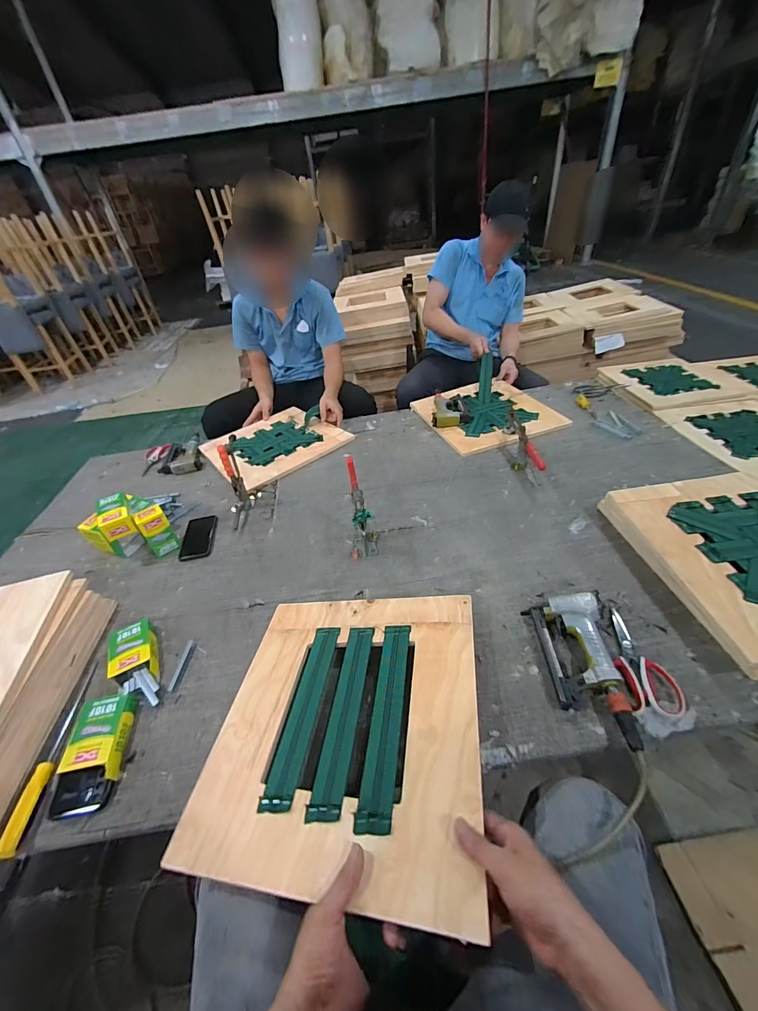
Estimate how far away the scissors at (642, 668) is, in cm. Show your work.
Opposite edges: (608, 612), (688, 710)
Actual size parallel to the image plane ~ 21.3 cm
Apparent size = sqrt((688 - 608)**2 + (710 - 612)**2) = 127 px
Focal length ~ 380 px
Distance = focal length * actual size / apparent size = 380 * 21.3 / 127 = 63.7 cm
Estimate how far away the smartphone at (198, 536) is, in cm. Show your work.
Opposite edges: (215, 515), (180, 561)
Actual size parallel to the image plane ~ 15.7 cm
Apparent size = sqrt((215 - 180)**2 + (561 - 515)**2) = 58 px
Distance = focal length * actual size / apparent size = 380 * 15.7 / 58 = 102.9 cm
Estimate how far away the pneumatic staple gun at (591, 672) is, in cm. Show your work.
Opposite edges: (569, 595), (632, 752)
Actual size parallel to the image plane ~ 28.5 cm
Apparent size = sqrt((632 - 569)**2 + (752 - 595)**2) = 169 px
Distance = focal length * actual size / apparent size = 380 * 28.5 / 169 = 64.1 cm
